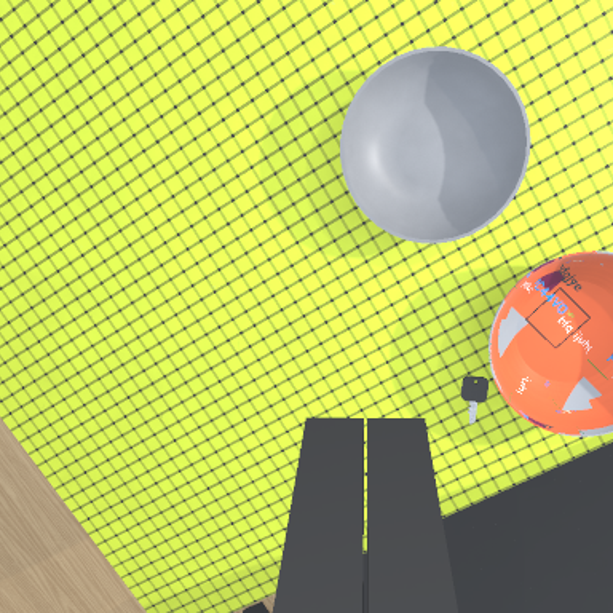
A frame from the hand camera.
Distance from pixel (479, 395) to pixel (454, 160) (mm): 218
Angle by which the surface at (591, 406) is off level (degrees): 52
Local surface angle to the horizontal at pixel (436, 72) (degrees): 48
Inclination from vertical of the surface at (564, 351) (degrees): 90
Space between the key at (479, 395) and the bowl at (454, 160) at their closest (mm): 139
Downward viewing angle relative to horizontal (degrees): 73
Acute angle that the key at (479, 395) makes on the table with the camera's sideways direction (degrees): 88
